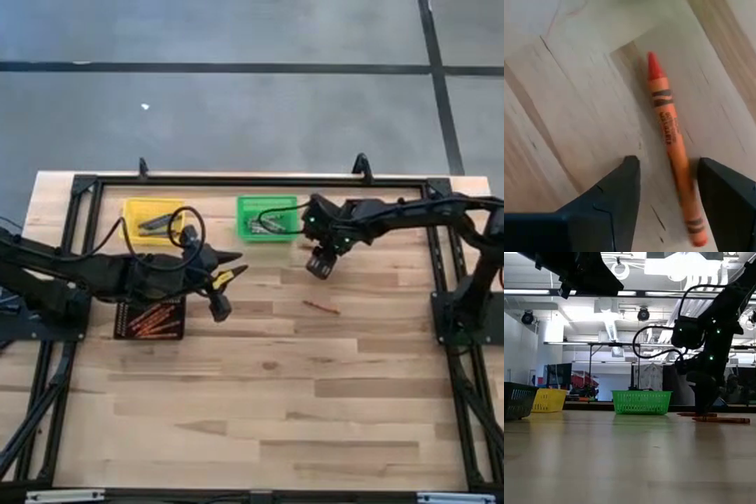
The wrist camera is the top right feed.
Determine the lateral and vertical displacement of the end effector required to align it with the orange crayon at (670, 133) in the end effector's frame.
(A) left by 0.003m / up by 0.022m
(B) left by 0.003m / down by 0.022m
(A)

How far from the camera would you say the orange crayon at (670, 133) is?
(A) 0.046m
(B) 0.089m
(B)

